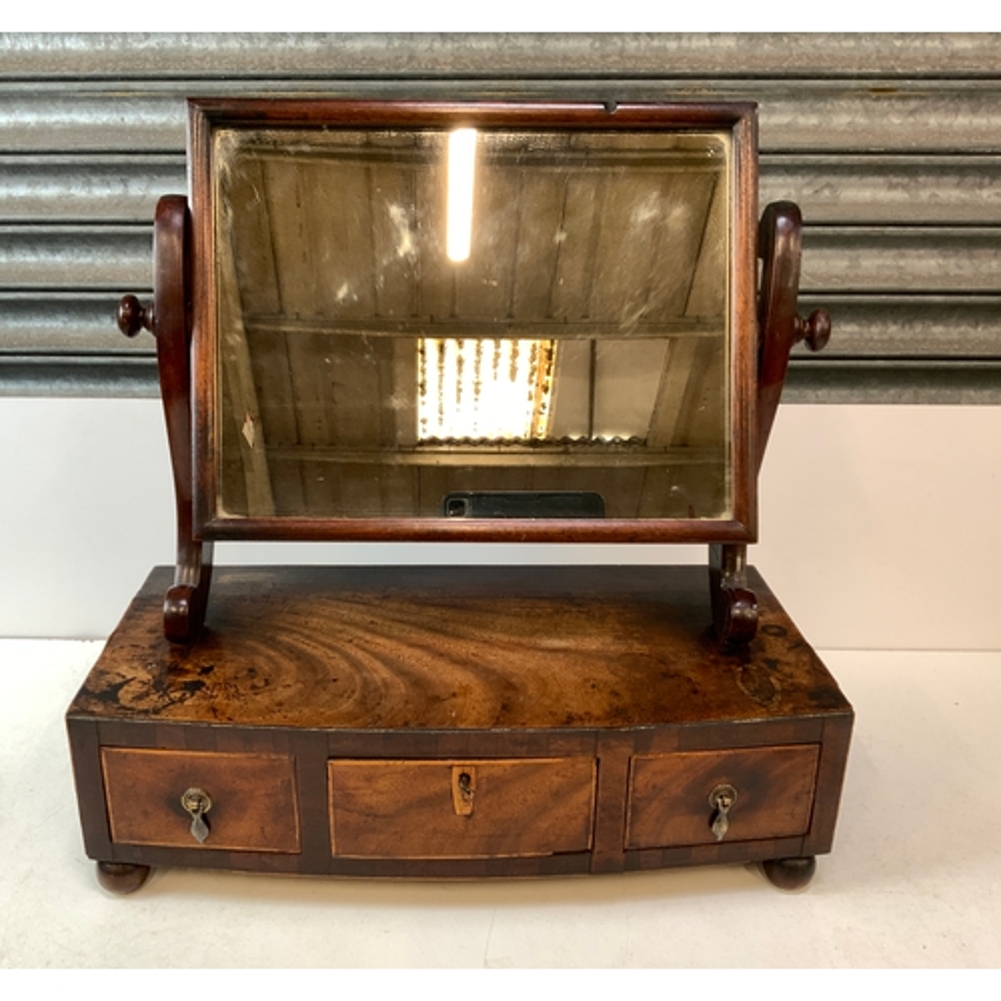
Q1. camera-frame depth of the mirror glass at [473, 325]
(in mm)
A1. 1023 millimetres

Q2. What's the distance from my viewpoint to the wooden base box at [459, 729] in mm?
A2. 964 millimetres

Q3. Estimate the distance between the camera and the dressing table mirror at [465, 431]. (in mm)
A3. 1029 millimetres

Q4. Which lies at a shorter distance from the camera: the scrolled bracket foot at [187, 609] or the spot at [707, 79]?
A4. the scrolled bracket foot at [187, 609]

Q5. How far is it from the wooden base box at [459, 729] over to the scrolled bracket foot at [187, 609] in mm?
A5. 188 millimetres

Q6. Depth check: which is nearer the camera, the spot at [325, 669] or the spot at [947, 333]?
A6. the spot at [325, 669]

